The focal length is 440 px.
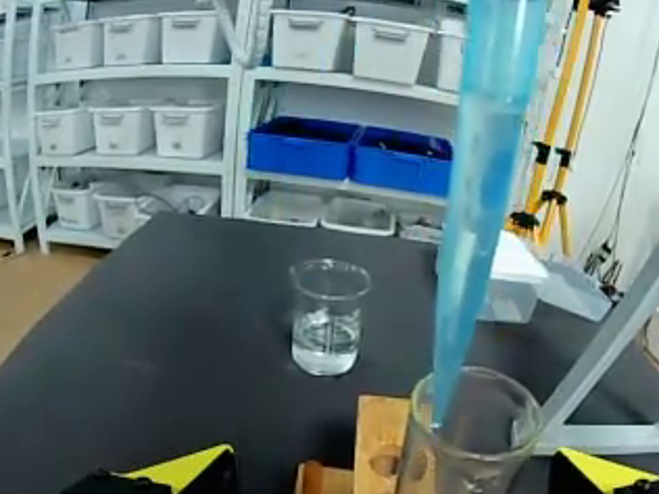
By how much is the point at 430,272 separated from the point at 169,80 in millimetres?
2046

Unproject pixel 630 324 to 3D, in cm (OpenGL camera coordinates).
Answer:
(19.8, -4.7, -23.8)

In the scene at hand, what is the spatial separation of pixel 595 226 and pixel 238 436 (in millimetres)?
2532

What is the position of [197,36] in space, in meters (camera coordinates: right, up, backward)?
(-0.578, 0.888, -1.646)

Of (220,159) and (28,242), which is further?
(28,242)

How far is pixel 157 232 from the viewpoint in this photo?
2.000 feet

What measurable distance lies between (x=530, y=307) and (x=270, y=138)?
1401 mm

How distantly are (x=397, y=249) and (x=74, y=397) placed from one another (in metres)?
0.465

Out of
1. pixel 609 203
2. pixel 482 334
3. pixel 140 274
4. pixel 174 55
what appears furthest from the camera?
pixel 609 203

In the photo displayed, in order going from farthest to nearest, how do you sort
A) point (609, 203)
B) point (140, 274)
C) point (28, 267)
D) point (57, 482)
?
point (609, 203)
point (28, 267)
point (140, 274)
point (57, 482)

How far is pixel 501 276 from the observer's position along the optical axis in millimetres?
446

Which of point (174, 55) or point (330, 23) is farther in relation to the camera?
point (174, 55)

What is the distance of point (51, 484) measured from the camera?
227 millimetres

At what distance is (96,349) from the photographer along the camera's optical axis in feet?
1.199

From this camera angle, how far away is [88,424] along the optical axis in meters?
0.284

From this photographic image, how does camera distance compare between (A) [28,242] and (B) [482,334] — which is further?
(A) [28,242]

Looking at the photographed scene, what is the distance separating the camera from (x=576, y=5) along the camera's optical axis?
55.48 inches

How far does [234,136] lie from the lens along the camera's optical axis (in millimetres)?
1777

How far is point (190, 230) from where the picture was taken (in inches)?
24.64

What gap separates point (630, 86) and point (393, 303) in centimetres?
231.2

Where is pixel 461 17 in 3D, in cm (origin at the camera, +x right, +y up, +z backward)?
(55.0, 105.7, -173.5)

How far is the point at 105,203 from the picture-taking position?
194.4 centimetres

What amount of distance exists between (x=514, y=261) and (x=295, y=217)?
159.7 cm
